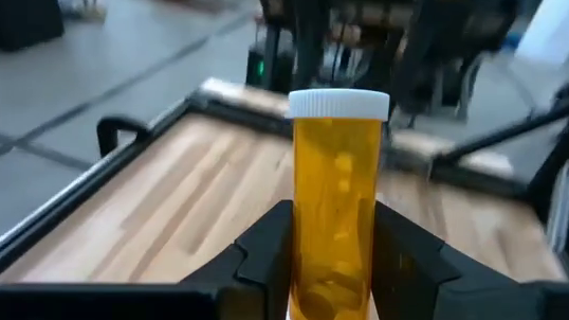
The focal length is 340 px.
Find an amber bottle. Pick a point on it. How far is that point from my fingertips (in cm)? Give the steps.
Where the fingertips would meet: pixel (332, 217), depth ≈ 11.0 cm
Amber bottle: pixel (332, 218), depth ≈ 8.5 cm
Ahead = object depth - fingertip depth = 8.5 - 11.0 = -2.5 cm
Right of the fingertips ≈ -0.2 cm
Down from the fingertips ≈ -0.4 cm
Distance = √(ahead² + right² + down²) = √((-2.5)² + (-0.2)² + (-0.4)²) = 2.5 cm
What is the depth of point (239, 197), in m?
0.559
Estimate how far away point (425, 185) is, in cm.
67.3
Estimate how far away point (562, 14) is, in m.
4.324
